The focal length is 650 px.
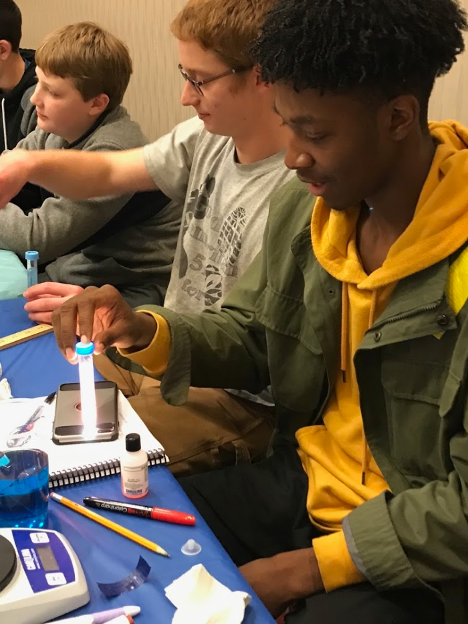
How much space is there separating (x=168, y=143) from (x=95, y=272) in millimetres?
490

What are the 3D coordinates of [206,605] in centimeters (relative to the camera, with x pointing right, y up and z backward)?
(-3, -31, -68)

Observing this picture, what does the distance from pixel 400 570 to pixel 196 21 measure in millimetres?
1111

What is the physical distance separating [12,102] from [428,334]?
8.46 ft

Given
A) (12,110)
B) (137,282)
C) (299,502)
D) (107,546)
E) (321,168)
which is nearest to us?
(107,546)

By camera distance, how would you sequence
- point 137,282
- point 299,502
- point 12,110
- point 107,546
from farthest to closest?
point 12,110
point 137,282
point 299,502
point 107,546

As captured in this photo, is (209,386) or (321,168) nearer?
(321,168)

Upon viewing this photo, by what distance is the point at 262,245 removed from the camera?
4.23ft

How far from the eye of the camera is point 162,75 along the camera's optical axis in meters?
2.81

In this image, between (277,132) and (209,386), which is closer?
(209,386)

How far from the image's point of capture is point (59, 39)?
2.00 meters

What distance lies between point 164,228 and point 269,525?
117cm

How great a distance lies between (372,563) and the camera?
87 centimetres

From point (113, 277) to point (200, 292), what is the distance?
0.47m

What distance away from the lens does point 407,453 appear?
0.97m

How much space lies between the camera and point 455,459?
0.88 meters

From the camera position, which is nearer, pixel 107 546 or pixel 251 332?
pixel 107 546

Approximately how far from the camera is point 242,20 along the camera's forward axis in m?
1.34

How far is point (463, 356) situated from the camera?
2.82 ft

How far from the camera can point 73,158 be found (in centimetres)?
169

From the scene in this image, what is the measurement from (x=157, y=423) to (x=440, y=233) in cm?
65

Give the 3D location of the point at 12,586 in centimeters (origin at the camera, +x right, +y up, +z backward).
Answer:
(-22, -27, -65)

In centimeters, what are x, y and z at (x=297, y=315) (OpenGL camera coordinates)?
(11, -1, -113)
